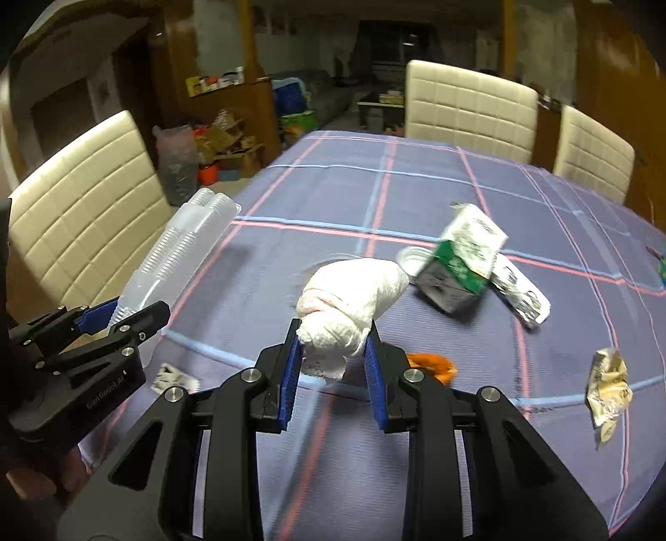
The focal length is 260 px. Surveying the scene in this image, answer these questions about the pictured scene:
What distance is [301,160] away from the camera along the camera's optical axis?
42.9 cm

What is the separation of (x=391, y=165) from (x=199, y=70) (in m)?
2.667

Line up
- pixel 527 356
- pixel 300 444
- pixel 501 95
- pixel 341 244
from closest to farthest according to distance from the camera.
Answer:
pixel 300 444
pixel 527 356
pixel 341 244
pixel 501 95

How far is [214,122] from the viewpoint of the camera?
1.844 m

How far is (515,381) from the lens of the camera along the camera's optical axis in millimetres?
145

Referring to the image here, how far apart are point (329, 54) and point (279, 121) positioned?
3.801 metres

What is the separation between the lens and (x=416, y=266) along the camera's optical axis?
0.226 m

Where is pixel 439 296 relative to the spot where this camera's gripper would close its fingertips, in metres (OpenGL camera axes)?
(0.083, 0.013, -0.061)

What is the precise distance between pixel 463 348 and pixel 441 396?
0.426ft

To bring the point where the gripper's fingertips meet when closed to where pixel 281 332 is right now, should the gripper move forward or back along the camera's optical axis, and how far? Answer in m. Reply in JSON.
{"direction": "forward", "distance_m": 0.064}

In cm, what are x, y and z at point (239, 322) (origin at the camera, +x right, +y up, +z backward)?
(-7.7, -4.6, -20.1)

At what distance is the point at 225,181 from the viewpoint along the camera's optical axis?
7.039 ft

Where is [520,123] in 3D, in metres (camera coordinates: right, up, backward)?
(0.526, 0.401, -0.490)

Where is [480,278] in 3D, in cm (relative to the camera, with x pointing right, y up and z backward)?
(11.6, -0.9, -17.8)

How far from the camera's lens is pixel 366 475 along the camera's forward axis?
11.6cm

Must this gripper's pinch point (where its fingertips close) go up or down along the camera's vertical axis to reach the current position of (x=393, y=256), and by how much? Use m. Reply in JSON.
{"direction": "up", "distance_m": 0.047}

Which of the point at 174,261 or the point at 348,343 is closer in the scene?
the point at 348,343

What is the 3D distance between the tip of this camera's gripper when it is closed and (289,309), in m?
0.087

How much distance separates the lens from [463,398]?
67 mm

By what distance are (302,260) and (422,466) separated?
219 millimetres

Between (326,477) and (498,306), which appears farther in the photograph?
(498,306)

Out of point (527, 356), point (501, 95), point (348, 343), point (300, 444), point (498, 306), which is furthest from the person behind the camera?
point (501, 95)

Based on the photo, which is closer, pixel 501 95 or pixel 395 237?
pixel 395 237

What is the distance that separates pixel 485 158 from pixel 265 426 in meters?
0.584

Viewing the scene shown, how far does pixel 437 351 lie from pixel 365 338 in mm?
96

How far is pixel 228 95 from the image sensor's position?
69.97 inches

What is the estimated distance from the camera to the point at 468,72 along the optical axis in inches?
18.44
